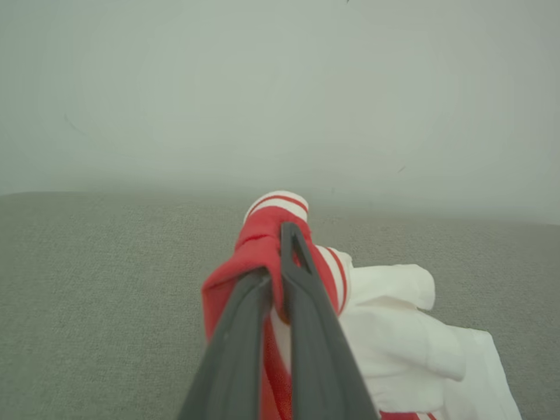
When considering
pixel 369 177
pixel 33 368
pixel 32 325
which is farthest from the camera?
pixel 369 177

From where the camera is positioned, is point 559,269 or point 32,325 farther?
point 559,269

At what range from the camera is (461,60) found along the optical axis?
40.2 centimetres

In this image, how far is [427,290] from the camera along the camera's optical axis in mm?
165

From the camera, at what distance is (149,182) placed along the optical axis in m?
0.507

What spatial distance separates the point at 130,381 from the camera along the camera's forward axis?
0.208m

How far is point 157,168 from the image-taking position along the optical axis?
1.608 feet

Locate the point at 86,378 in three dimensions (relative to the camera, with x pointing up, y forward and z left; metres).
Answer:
(-0.126, 0.206, 0.144)

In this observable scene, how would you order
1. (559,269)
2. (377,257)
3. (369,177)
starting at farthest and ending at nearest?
1. (369,177)
2. (559,269)
3. (377,257)

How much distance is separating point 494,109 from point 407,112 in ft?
0.481

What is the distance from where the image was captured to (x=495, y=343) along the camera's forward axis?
0.896ft

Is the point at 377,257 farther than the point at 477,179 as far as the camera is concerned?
No

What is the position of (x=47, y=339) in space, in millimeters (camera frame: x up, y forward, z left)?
(-106, 223, 189)

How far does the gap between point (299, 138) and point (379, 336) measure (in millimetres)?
376

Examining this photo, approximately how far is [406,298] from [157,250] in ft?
0.822

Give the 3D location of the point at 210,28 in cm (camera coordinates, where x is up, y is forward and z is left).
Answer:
(23.7, 35.7, 9.1)

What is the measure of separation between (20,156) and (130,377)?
469 mm

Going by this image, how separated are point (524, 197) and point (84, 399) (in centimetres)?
77.0

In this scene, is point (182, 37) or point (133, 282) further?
point (182, 37)

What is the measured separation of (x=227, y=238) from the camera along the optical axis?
1.100ft

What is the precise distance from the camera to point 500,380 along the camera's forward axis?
0.797 ft

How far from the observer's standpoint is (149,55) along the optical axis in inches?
14.69

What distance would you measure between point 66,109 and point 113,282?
31.3 cm
